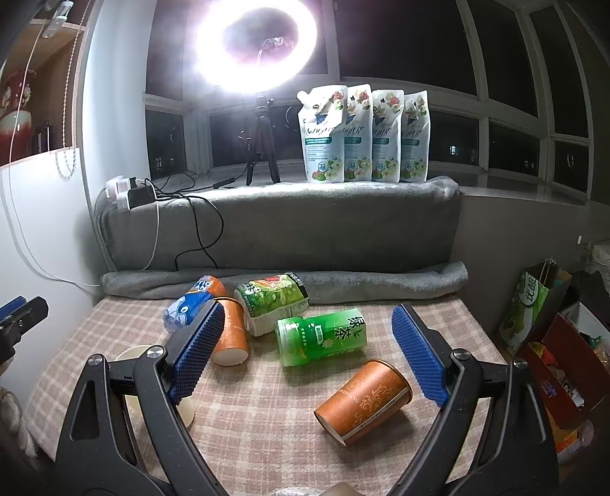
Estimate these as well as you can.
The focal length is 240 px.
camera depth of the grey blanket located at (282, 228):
42.4 cm.
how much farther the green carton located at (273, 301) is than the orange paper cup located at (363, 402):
15.2 cm.
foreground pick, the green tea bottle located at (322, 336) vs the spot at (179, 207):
The green tea bottle located at (322, 336).
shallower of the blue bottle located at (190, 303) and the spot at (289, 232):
The blue bottle located at (190, 303).
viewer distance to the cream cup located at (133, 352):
28.6 cm.
